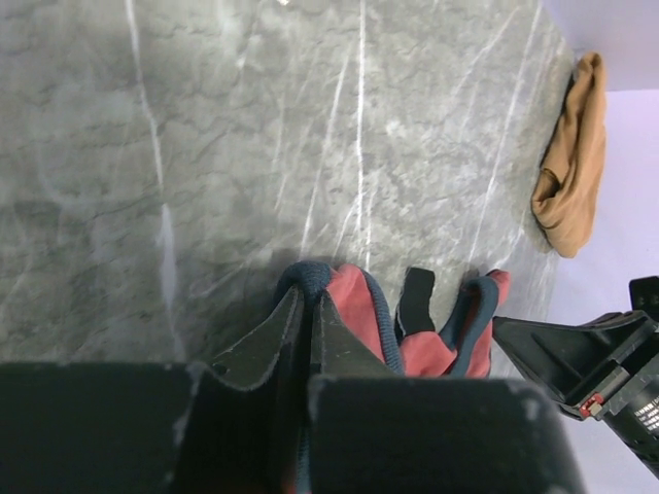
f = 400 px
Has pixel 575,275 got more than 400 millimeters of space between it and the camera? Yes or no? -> Yes.
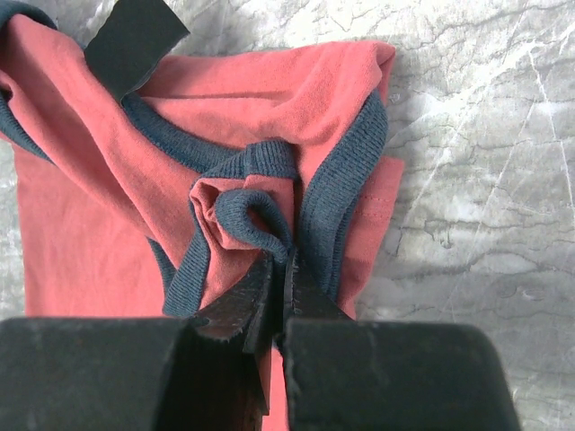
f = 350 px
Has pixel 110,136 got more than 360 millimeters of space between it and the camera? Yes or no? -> No.
